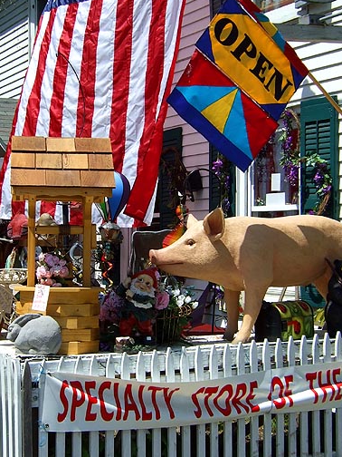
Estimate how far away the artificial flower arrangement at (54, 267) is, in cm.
582.4
